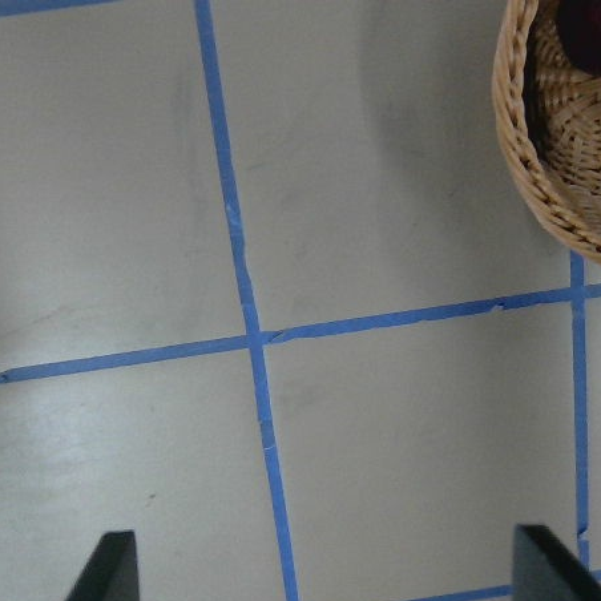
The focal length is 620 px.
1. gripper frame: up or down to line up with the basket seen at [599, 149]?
up
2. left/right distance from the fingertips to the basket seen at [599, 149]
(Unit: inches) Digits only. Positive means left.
-8.1
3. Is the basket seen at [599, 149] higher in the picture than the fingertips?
yes
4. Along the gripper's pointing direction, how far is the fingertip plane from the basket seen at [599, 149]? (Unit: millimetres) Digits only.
276
